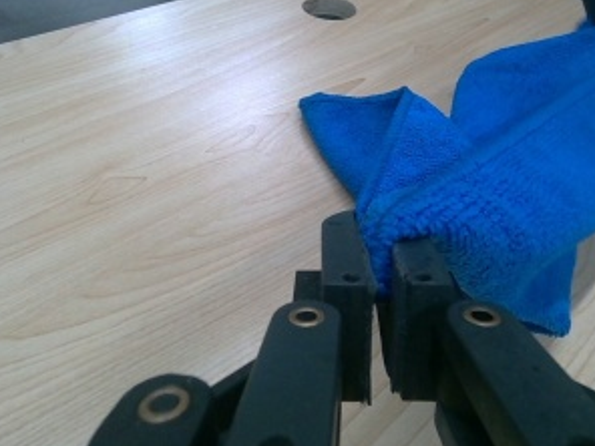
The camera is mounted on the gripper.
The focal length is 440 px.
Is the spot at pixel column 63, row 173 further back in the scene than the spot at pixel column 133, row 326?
Yes.
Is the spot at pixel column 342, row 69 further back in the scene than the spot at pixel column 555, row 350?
Yes.
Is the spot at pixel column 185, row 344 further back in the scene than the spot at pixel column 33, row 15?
No.
